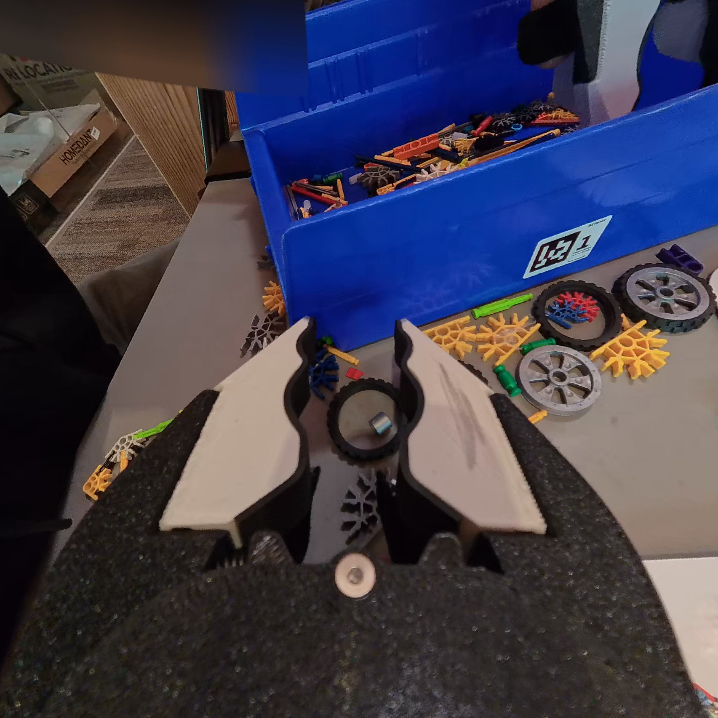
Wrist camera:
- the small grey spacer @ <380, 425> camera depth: 173 mm.
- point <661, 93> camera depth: 235 mm.
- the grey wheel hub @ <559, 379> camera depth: 180 mm.
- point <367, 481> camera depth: 163 mm.
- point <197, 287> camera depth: 259 mm.
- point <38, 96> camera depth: 2028 mm.
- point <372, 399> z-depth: 191 mm.
